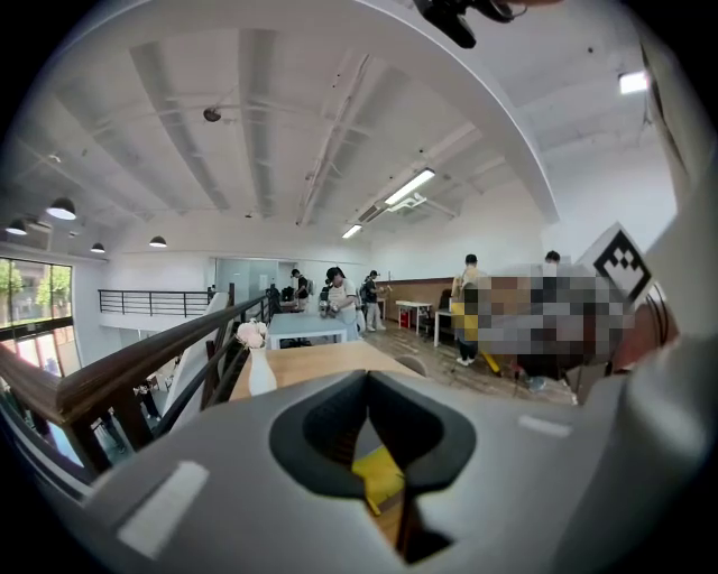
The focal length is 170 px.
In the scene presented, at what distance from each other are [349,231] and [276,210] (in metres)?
2.48

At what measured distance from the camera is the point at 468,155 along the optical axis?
6.840 ft

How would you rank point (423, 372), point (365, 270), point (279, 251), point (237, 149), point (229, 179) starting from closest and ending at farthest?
point (423, 372)
point (237, 149)
point (229, 179)
point (279, 251)
point (365, 270)

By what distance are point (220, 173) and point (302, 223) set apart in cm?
278.7

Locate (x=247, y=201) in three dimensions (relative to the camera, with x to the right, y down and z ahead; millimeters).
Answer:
(-3391, -2519, 4091)

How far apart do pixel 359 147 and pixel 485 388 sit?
4035 millimetres

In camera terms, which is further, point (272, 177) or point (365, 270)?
point (365, 270)

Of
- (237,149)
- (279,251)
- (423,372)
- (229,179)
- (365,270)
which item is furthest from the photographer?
(365,270)

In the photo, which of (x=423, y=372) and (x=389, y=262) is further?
(x=389, y=262)

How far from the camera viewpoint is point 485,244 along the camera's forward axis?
2886 mm

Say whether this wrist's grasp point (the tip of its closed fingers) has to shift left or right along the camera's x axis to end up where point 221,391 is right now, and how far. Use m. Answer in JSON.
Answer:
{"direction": "left", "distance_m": 0.753}

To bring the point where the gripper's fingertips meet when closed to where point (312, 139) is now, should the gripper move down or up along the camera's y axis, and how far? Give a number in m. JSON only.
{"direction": "up", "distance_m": 2.545}

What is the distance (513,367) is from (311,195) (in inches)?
202.28

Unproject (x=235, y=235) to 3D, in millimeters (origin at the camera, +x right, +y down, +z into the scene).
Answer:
(-4308, -1716, 4785)

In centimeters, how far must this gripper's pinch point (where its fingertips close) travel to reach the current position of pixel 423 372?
79.5

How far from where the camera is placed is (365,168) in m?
2.96

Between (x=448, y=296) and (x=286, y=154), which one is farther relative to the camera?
(x=448, y=296)

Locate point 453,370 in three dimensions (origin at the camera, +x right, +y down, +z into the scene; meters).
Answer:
(1.321, 1.223, 2.142)

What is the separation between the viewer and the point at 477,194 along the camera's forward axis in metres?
2.92

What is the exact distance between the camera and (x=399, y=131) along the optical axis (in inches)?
79.42

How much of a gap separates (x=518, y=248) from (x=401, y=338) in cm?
299.6

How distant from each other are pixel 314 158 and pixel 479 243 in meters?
3.67

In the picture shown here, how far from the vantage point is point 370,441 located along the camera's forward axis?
30.7cm

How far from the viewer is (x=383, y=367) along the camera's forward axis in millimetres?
840

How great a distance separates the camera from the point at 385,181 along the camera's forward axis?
330.1cm

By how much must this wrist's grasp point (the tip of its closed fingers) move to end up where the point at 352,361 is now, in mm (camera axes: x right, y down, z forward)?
(-65, 376, 809)

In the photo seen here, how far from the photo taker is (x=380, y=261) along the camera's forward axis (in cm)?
603.5
